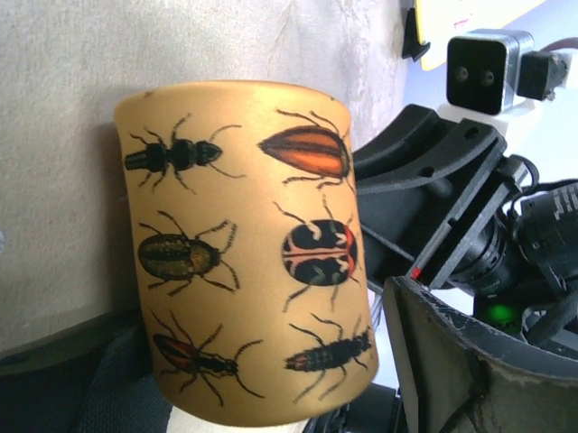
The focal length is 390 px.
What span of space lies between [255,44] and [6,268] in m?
0.127

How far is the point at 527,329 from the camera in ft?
0.851

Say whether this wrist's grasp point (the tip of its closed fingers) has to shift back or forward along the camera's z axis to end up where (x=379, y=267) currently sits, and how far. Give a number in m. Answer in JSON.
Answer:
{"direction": "forward", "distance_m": 0.049}

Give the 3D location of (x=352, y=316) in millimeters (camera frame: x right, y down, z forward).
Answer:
(17, 26, 101)

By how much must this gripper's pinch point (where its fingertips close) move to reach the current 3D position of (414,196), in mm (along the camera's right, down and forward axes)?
(61, -37, 45)

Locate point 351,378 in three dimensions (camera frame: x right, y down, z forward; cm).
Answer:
(1.6, 4.2, 9.9)

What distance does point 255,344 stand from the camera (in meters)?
0.090

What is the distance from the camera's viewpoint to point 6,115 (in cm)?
8.4

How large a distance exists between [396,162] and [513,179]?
0.060 metres

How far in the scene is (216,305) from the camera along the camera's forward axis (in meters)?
0.091

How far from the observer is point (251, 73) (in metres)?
0.171

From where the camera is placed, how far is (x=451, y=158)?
0.185 m

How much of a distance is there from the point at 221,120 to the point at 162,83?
45mm

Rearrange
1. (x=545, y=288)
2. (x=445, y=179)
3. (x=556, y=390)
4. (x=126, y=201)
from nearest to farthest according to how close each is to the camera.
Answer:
(x=556, y=390) < (x=126, y=201) < (x=445, y=179) < (x=545, y=288)

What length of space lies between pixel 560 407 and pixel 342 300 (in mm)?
54

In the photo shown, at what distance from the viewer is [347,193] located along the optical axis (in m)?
0.105

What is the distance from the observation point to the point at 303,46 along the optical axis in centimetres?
21.9

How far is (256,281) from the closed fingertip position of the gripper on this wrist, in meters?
0.060

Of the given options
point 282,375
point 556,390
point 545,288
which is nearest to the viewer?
point 556,390

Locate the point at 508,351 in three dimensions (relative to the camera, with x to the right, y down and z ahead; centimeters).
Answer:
(4.5, 2.8, 7.6)

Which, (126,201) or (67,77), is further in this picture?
(126,201)

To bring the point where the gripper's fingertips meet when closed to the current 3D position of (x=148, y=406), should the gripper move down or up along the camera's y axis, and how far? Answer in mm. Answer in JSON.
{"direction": "down", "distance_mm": 28}

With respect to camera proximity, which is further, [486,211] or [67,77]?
[486,211]

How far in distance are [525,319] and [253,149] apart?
25.8cm

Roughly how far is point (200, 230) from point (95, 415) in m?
0.046

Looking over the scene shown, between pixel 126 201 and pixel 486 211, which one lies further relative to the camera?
pixel 486 211

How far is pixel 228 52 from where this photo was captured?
0.154m
